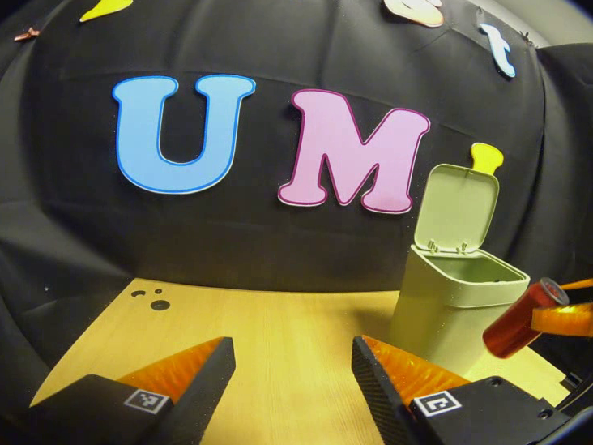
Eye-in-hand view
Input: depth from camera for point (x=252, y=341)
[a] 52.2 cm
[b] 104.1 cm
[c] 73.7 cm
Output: a
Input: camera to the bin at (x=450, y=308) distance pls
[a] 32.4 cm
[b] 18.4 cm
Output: a
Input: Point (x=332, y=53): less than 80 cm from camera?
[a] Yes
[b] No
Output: a
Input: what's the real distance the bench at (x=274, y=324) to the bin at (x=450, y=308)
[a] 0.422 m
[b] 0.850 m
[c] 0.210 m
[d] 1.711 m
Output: a
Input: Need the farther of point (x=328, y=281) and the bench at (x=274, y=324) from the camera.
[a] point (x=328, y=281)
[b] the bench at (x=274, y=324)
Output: a
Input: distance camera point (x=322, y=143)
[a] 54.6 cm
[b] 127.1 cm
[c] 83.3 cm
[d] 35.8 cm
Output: a
